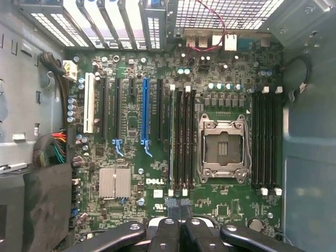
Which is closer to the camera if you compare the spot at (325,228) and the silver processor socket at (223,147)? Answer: Pretty sure it's the spot at (325,228).
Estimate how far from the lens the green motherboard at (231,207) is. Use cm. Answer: Roughly 30.8 centimetres from the viewpoint.
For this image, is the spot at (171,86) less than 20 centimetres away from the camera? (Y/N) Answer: N
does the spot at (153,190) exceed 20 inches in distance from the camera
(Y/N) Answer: N
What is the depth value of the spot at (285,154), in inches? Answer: About 12.0 inches from the camera.
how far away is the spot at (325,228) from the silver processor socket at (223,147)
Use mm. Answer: Close to 148 millimetres.
